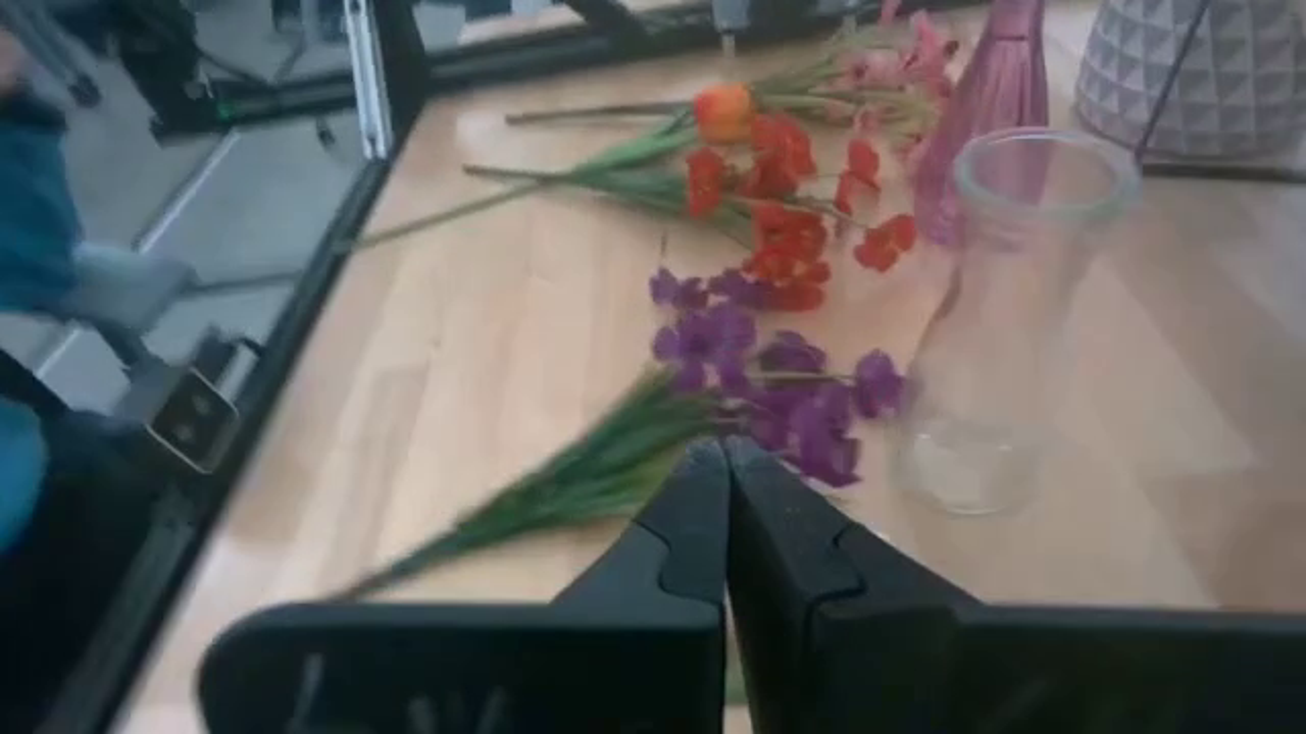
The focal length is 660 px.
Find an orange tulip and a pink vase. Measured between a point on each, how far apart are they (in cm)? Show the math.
Orange tulip: at (723, 102), depth ≈ 47.0 cm
Pink vase: at (1000, 98), depth ≈ 32.9 cm
Gap in the image plane ≈ 13.4 cm
Depth gap = 47.0 - 32.9 = 14.1 cm
Straight-line distance = √(gap in the image plane² + depth gap²) = √(13.4² + 14.1²) = 19.5 cm
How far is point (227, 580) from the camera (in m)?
0.306
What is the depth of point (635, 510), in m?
0.273
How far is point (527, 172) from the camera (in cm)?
50.7
